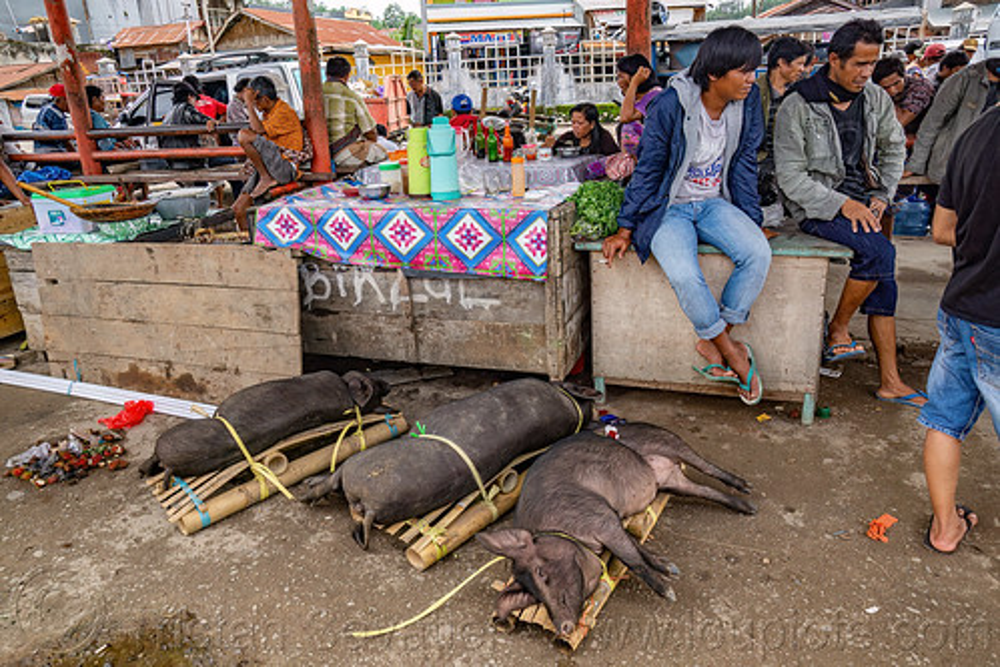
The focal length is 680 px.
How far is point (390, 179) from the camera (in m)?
4.512
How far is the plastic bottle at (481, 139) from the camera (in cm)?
532.8
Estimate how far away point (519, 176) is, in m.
4.197
